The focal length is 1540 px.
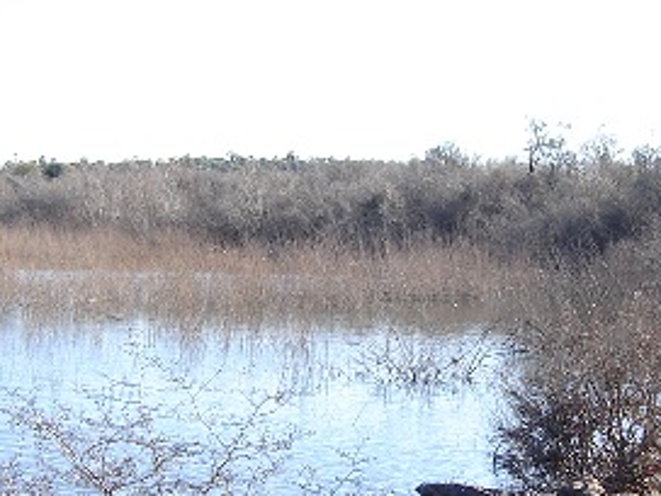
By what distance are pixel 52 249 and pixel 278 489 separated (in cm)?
2292

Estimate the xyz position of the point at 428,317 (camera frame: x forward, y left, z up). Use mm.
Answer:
(30922, -1979, -1391)

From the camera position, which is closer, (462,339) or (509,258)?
(462,339)

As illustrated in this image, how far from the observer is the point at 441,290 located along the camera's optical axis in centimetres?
3129

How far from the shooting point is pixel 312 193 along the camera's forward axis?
51.1 m

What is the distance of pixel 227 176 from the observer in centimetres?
5869

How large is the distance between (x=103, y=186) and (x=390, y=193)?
12.1 m

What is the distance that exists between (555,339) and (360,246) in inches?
631

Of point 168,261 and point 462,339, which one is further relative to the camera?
point 168,261

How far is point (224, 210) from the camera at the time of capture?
48.1m

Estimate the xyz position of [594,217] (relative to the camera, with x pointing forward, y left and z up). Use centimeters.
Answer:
(3885, -668, 77)

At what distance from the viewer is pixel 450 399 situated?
922 inches

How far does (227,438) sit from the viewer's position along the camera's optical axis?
18142 millimetres

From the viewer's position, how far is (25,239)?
127 feet

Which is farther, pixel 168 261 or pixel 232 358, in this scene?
pixel 168 261

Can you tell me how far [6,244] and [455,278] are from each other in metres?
12.4

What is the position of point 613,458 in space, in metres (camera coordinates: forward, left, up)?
(15.90, -2.96, -2.19)

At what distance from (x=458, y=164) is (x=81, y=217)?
14.3m

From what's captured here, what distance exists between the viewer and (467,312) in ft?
103

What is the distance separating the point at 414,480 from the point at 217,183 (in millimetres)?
39179

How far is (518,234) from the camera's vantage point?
38.8 meters
